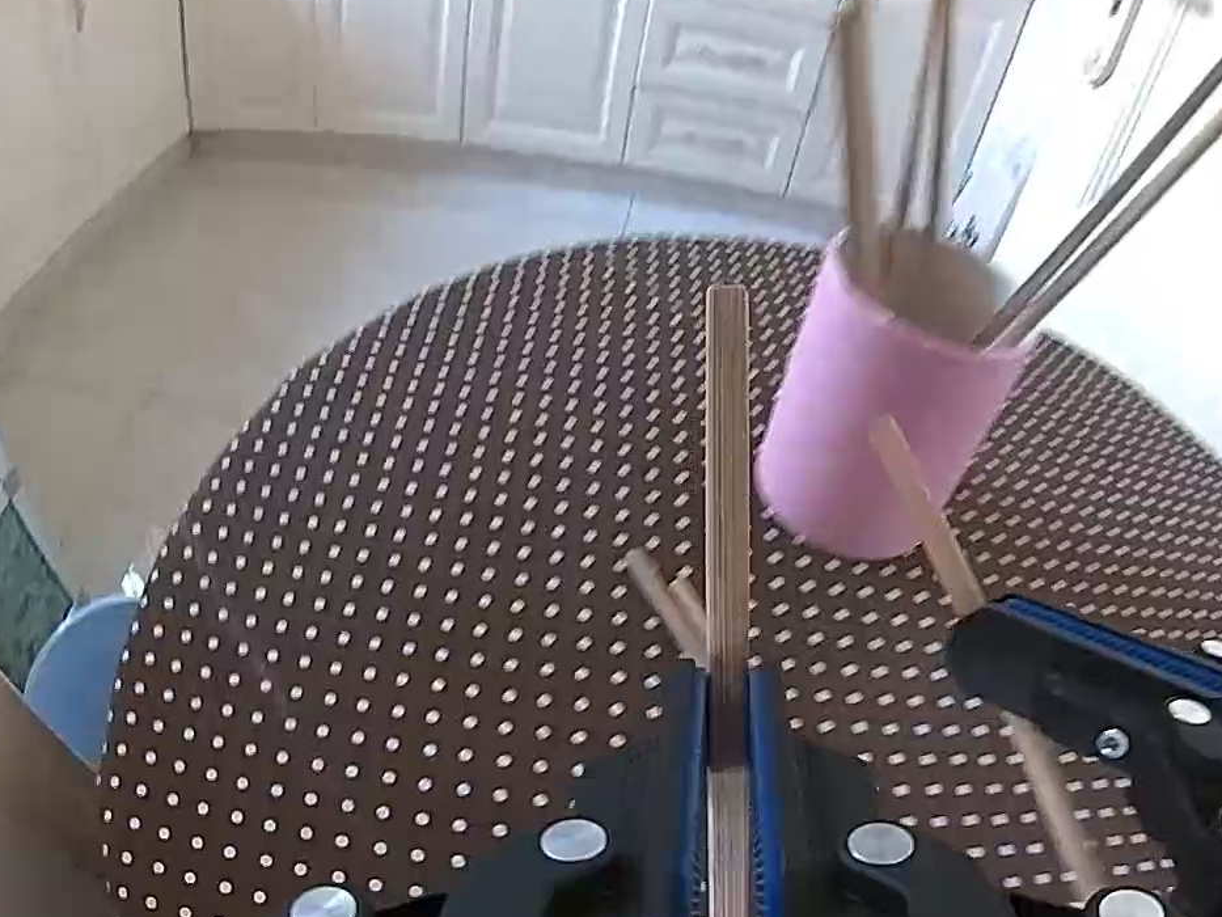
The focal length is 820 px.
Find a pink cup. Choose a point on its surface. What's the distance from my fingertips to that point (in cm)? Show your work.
Where the fingertips would meet: pixel (723, 700), depth ≈ 13.1 cm
Pink cup: pixel (863, 364), depth ≈ 25.8 cm
Forward = object depth - fingertip depth = 25.8 - 13.1 = 12.7 cm
Right of the fingertips ≈ 4.5 cm
Down from the fingertips ≈ -7.5 cm
Straight-line distance = sqrt(forward^2 + right^2 + down^2) = sqrt(12.7^2 + 4.5^2 + (-7.5)^2) = 15.4 cm
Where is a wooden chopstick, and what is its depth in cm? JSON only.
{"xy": [1017, 305], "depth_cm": 26.1}
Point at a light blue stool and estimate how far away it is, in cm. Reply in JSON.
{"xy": [70, 684], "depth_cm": 61.8}
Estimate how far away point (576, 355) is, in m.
0.370
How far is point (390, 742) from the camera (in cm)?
23.2
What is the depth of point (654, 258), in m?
0.437
